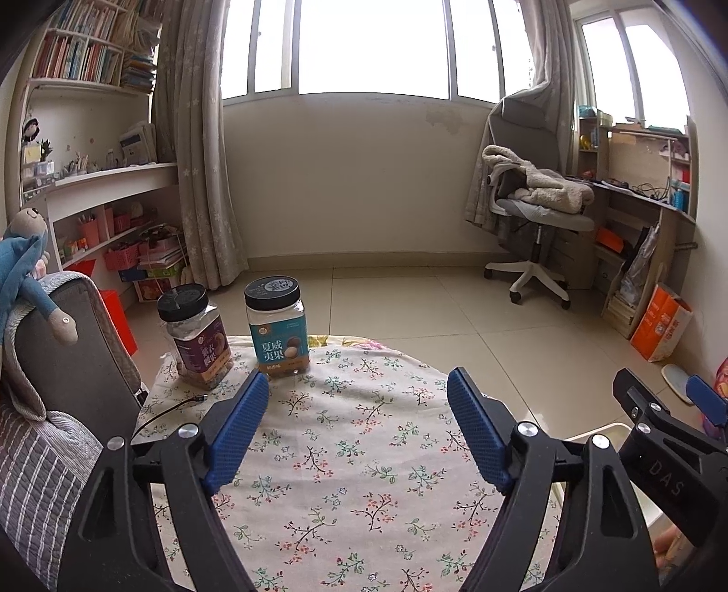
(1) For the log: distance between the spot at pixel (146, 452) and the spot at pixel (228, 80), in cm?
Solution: Straight line: 189.7 centimeters.
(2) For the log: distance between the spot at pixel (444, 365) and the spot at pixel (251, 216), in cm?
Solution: Straight line: 131.2 centimeters.
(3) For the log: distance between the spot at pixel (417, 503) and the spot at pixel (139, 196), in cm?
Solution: Straight line: 177.7 centimeters.
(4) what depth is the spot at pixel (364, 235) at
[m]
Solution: Approximately 1.628 meters.
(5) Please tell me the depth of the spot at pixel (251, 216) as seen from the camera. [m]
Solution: 1.508 meters, roughly.
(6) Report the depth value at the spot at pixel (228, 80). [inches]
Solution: 45.5 inches, roughly.
